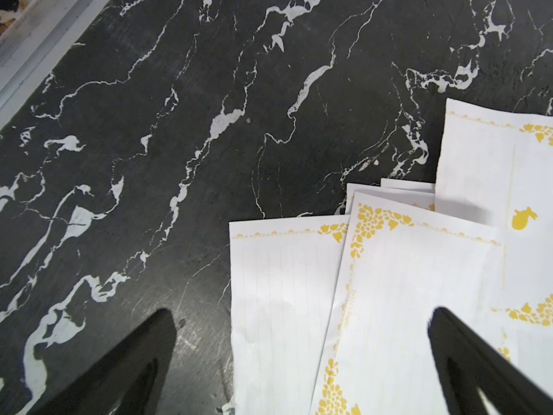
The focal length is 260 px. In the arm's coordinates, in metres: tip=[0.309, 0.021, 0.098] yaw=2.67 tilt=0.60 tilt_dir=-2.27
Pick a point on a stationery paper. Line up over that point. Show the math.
Stationery paper: at (283, 253)
Going straight down, the gripper lands at: (283, 268)
Error right in the image: about 0.001 m
Error up in the image: about 0.009 m
Image right, in the arm's axes = (cos(yaw), sin(yaw)) = (cos(2.67), sin(2.67)) = (-0.891, 0.454)
Image up, in the arm's axes = (-sin(yaw), cos(yaw)) = (-0.454, -0.891)
Move = error right * image right + error up * image up = 0.001 * (-0.891, 0.454) + 0.009 * (-0.454, -0.891) = (-0.005, -0.008) m
Goal = tip + move = (0.309, 0.021) + (-0.005, -0.008) = (0.304, 0.013) m
Distance to move = sqrt((-0.005)^2 + (-0.008)^2) = 0.009 m
Lined up before moving (within 0.02 m)? 0.009 < 0.02, so yes
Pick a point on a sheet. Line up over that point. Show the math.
Sheet: at (506, 184)
Going straight down, the gripper lands at: (283, 268)
Error right in the image: about 0.162 m
Error up in the image: about 0.054 m
Image right, in the arm's axes = (cos(yaw), sin(yaw)) = (cos(2.67), sin(2.67)) = (-0.891, 0.454)
Image up, in the arm's axes = (-sin(yaw), cos(yaw)) = (-0.454, -0.891)
Move = error right * image right + error up * image up = 0.162 * (-0.891, 0.454) + 0.054 * (-0.454, -0.891) = (-0.169, 0.025) m
Goal = tip + move = (0.309, 0.021) + (-0.169, 0.025) = (0.140, 0.046) m
Distance to move = sqrt((-0.169)^2 + 0.025^2) = 0.171 m
Lined up before moving (within 0.02 m)? 0.171 >= 0.02, so no
